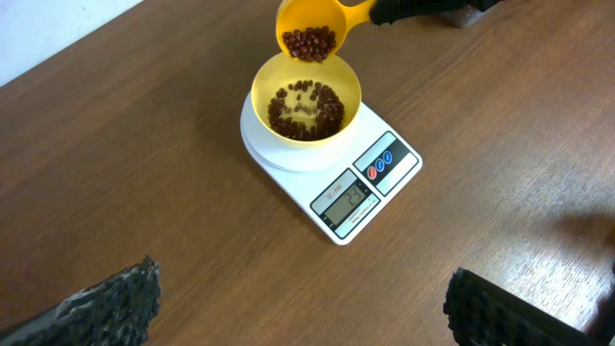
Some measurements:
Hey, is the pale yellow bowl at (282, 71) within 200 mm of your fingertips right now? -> nope
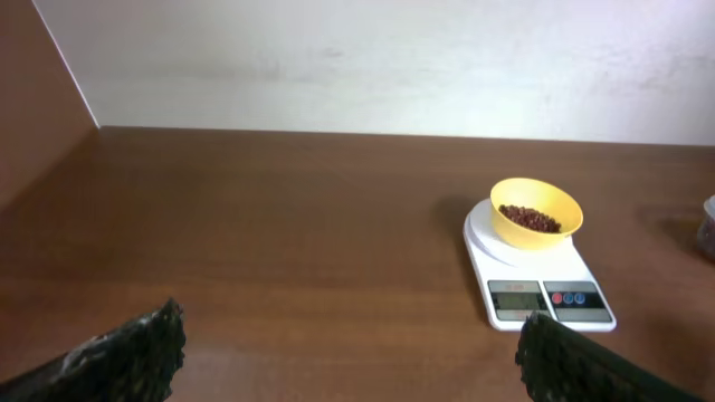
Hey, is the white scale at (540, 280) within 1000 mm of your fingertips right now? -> yep
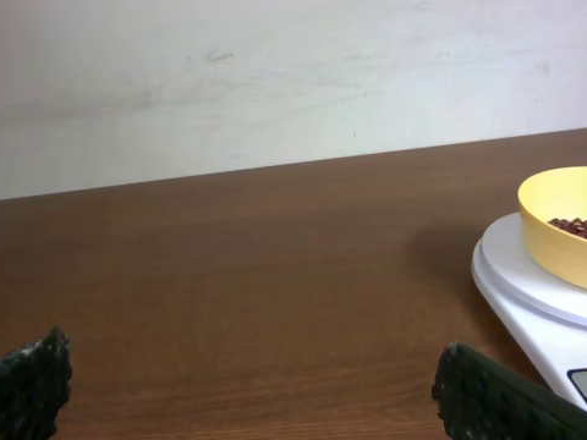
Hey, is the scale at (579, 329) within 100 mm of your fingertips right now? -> nope
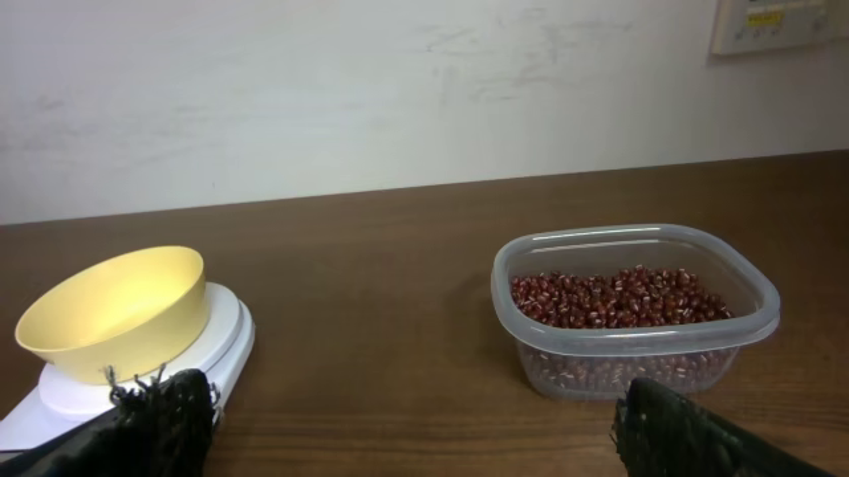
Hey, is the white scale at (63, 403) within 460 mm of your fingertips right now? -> yep
